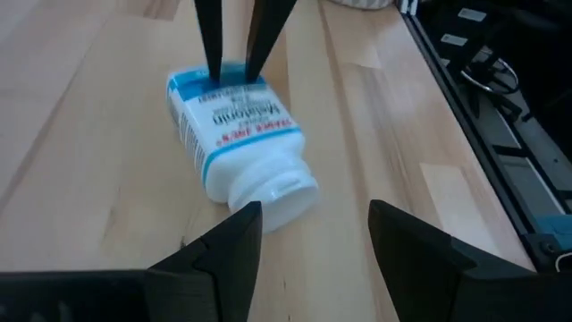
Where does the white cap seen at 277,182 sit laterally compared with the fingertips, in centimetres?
Roughly 1.5 centimetres to the left.

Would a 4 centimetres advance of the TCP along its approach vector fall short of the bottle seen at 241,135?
No

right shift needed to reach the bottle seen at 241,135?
No

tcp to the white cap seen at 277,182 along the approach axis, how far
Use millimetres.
11 millimetres or so.

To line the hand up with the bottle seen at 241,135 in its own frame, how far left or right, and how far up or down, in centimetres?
You'd move 3.0 centimetres to the left and 2.5 centimetres up.

